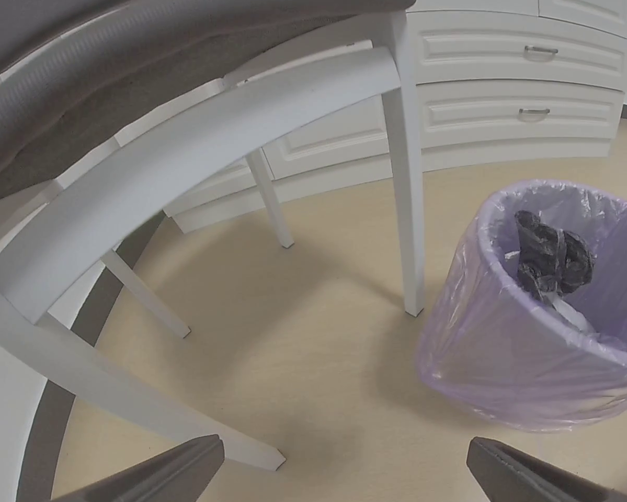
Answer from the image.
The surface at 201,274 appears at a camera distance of 72.4 cm.
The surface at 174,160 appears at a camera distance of 13.5 cm.
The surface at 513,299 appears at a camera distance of 15.0 cm.
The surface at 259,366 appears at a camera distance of 44.9 cm.
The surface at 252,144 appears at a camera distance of 16.1 cm.
